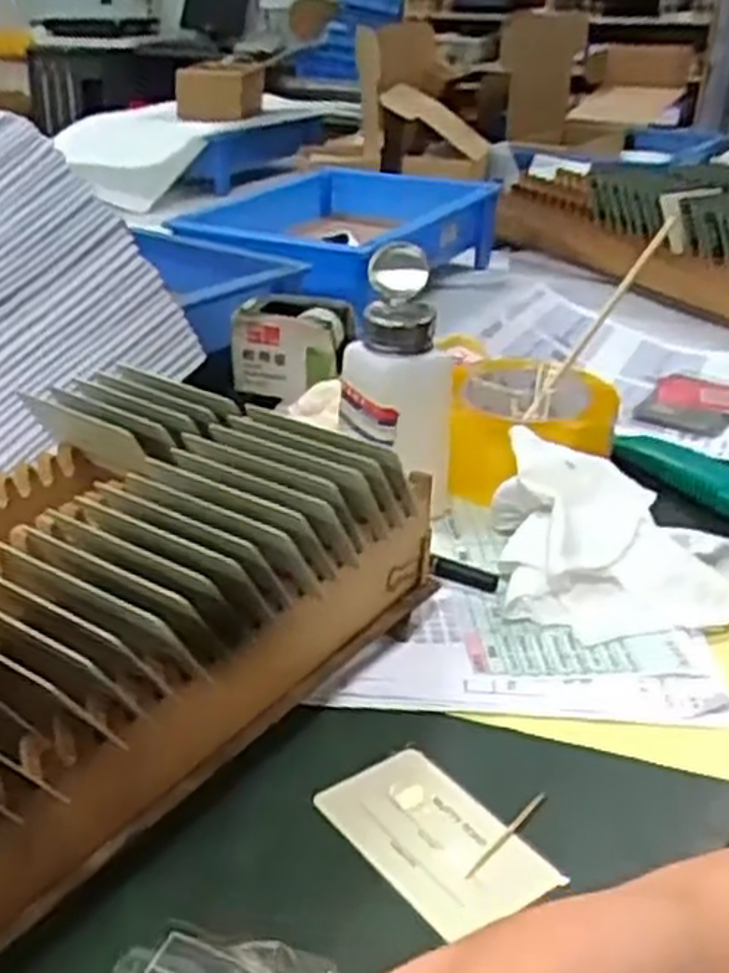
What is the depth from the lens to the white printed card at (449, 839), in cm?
38.8
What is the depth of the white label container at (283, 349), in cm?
71.7
